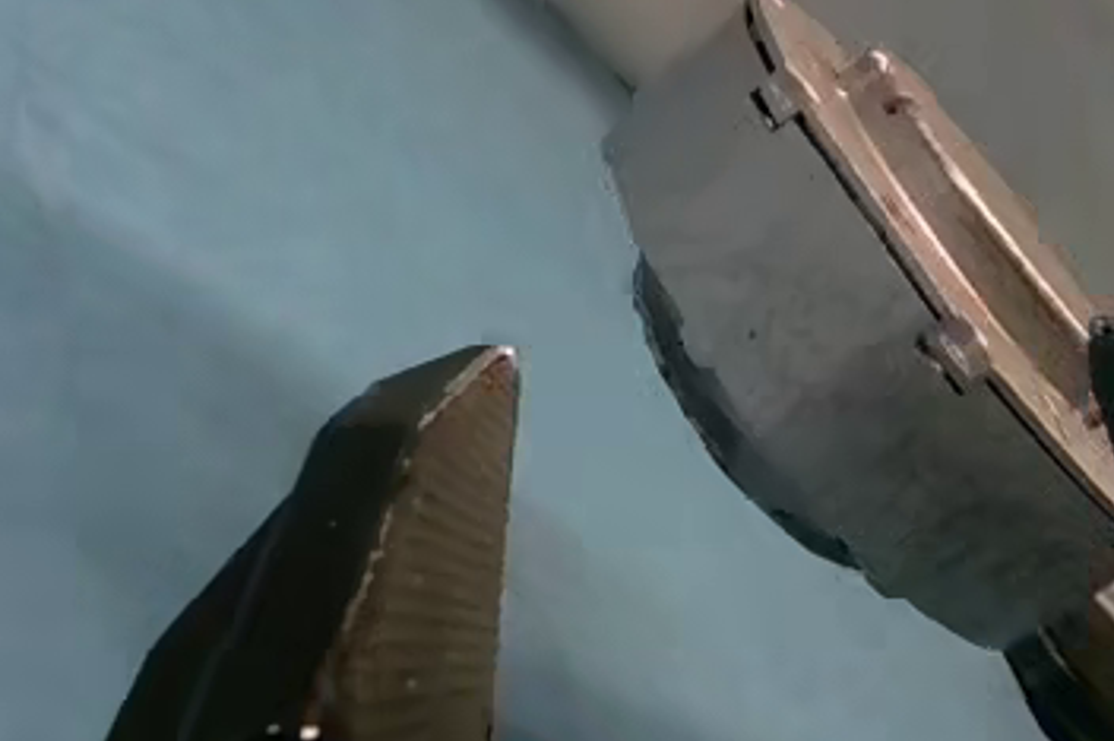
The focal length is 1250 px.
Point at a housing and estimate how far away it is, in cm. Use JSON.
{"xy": [856, 337], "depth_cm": 11.8}
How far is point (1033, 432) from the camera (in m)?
0.12
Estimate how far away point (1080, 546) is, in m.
0.12
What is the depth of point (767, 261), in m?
0.12
